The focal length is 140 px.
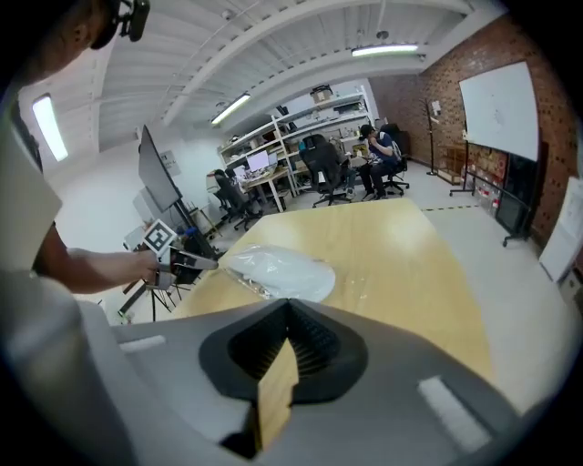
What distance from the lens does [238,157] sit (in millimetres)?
3348

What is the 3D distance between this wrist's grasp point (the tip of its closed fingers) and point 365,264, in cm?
20.4

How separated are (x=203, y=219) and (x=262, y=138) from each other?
2.68 meters

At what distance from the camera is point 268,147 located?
10.013 ft

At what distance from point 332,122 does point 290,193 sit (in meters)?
1.84

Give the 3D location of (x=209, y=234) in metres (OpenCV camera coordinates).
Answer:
(-1.886, 0.078, 2.894)

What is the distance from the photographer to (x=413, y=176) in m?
2.35

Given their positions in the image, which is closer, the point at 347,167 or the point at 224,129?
the point at 347,167

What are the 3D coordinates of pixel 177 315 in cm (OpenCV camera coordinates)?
(-28.8, 21.4, 25.6)

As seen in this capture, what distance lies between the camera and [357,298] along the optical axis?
0.19 meters

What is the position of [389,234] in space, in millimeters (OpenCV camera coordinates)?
(232, 8, 284)

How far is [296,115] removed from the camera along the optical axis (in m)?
2.49

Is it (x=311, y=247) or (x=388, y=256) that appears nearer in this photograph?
(x=388, y=256)

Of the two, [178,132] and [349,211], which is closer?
[349,211]

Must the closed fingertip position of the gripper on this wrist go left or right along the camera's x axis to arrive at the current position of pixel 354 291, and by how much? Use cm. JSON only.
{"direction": "right", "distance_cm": 11.2}

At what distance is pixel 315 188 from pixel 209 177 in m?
1.70

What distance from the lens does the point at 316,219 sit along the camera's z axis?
0.46 m

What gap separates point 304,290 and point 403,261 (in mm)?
192

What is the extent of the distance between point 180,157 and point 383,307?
3.84 meters

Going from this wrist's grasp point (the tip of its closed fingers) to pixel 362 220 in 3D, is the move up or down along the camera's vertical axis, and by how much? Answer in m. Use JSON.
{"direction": "up", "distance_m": 0.082}

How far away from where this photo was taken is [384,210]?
0.37 m

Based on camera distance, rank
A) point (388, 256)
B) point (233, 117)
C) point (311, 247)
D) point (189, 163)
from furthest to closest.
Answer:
point (233, 117) → point (189, 163) → point (311, 247) → point (388, 256)

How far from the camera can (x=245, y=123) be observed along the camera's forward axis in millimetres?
3345

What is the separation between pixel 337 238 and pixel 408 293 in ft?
0.66

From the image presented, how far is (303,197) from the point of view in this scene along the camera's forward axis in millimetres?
3047

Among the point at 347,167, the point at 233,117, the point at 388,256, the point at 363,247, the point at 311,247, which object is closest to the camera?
the point at 388,256

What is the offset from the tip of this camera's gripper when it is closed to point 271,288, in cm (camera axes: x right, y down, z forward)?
(-2.8, 5.1, 13.2)
